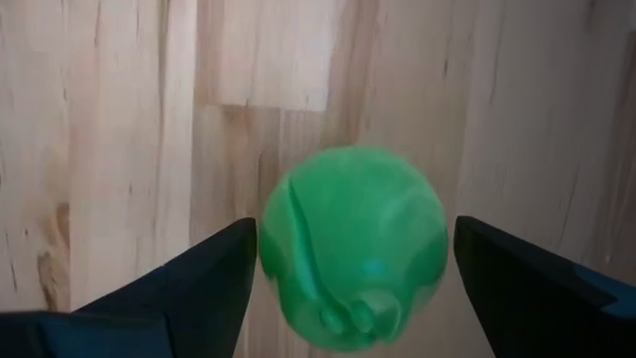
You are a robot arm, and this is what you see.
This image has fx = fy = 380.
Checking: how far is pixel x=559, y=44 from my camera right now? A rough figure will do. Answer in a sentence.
The z-distance from the camera to pixel x=559, y=44 is 110 millimeters.
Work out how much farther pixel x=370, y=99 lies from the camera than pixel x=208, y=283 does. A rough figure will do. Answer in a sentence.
The offset in depth of pixel x=370, y=99 relative to pixel x=208, y=283 is 45 millimeters.
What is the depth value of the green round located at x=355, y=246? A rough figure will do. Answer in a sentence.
Looking through the camera, the green round located at x=355, y=246 is about 76 millimeters away.
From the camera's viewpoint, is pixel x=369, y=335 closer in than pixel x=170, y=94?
Yep.
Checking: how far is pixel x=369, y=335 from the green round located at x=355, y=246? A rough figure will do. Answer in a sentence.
The vector from pixel x=369, y=335 to the green round located at x=355, y=246 has a length of 16 millimeters.
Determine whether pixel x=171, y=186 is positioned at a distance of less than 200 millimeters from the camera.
Yep.
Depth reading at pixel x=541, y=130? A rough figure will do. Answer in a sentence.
Pixel x=541, y=130 appears at a camera distance of 114 millimeters.
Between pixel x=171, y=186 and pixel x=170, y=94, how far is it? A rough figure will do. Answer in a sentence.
The direct distance between pixel x=170, y=94 and pixel x=171, y=186 works out to 31 millimeters.
